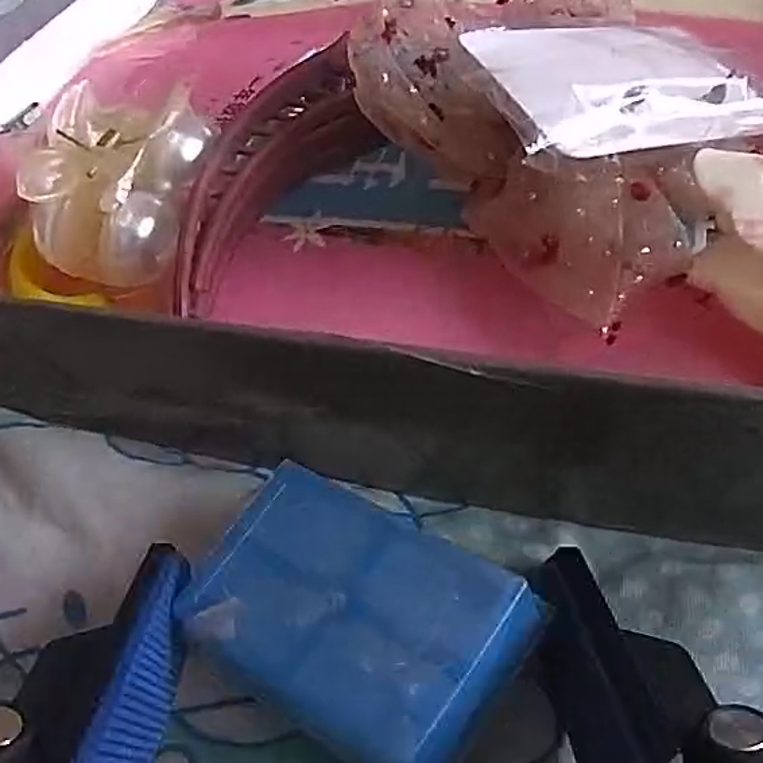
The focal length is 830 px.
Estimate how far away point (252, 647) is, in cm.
10.2
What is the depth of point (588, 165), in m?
0.145
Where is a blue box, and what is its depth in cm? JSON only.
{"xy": [357, 642], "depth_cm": 10.0}
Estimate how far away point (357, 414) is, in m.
0.121
